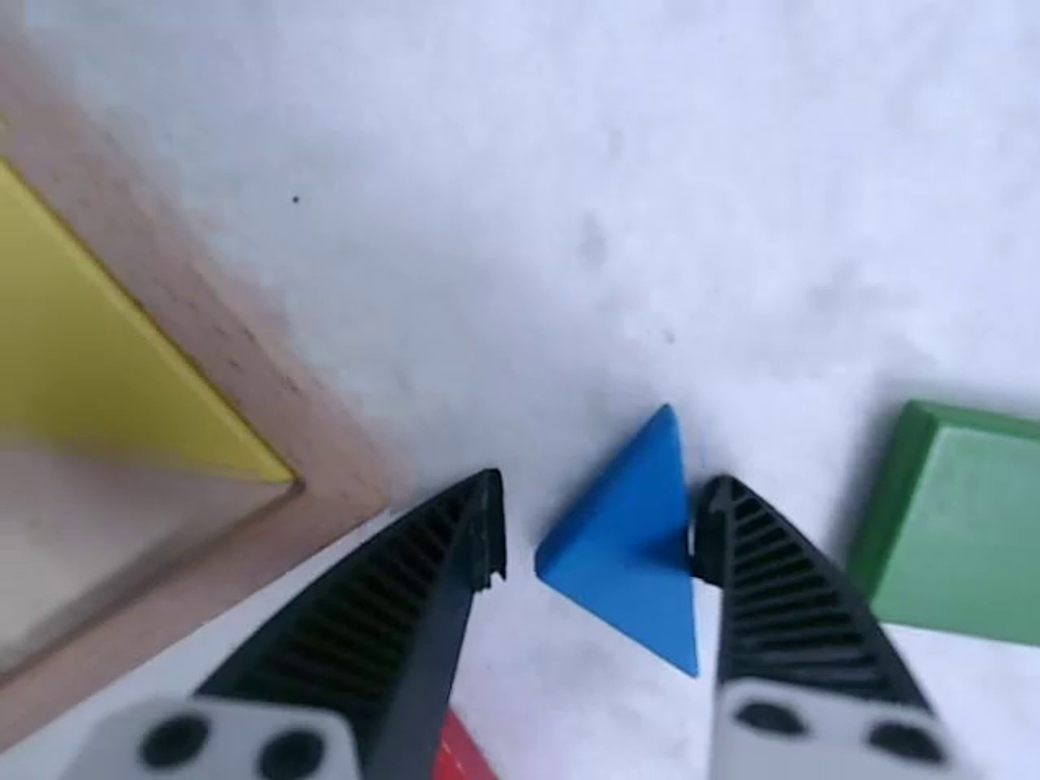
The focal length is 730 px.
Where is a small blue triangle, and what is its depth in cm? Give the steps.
Pixel: (634, 545)
Endpoints: (537, 549), (688, 540)
Apparent size = √((688 - 537)² + (549 - 540)²) = 151 px
Physical size ≈ 2.3 cm
Distance = focal length · physical size / apparent size = 730 · 2.3 / 151 = 11.1 cm
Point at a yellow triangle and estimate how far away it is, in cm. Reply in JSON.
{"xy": [98, 359], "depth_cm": 9.3}
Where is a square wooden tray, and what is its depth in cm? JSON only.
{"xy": [213, 348], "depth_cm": 9.2}
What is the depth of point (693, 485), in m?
0.11
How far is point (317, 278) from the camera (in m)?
0.10
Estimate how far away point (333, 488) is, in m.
0.10
